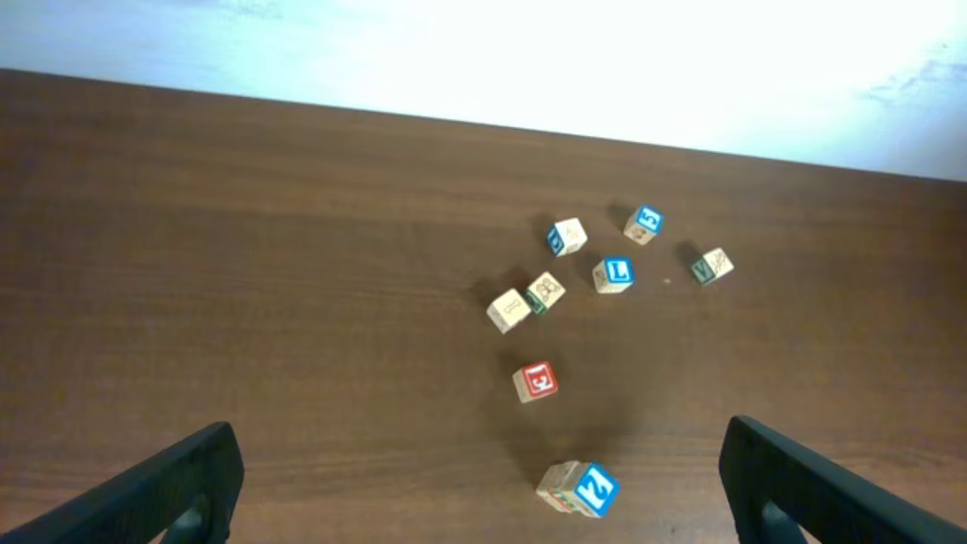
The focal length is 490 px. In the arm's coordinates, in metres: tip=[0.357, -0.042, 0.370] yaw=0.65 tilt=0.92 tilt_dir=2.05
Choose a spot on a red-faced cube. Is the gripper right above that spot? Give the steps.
Red-faced cube: at (535, 383)
Going straight down, the gripper lands at: (389, 491)
Error right in the picture ≈ 0.128 m
Error up in the picture ≈ 0.097 m
Picture right, in the arm's axes = (cos(yaw), sin(yaw)) = (cos(0.65), sin(0.65)) = (0.796, 0.605)
Picture up, in the arm's axes = (-sin(yaw), cos(yaw)) = (-0.605, 0.796)
Move = error right × picture right + error up × picture up = 0.128 × (0.796, 0.605) + 0.097 × (-0.605, 0.796) = (0.043, 0.155) m
Goal = tip + move = (0.357, -0.042) + (0.043, 0.155) = (0.400, 0.113) m
Distance to move = √(0.043² + 0.155²) = 0.161 m
Lined up (within 0.02 m)? 0.161 ≥ 0.02, so no
